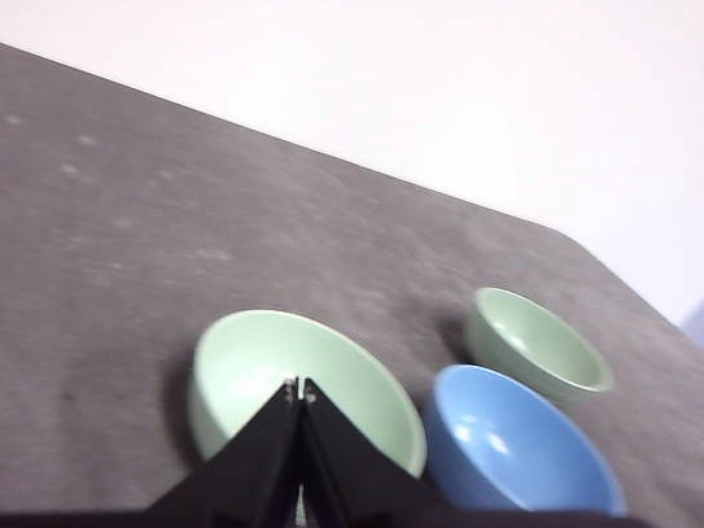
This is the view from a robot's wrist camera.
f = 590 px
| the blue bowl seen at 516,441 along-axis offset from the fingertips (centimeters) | 25.9 |
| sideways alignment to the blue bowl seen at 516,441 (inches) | right: 6.5 |
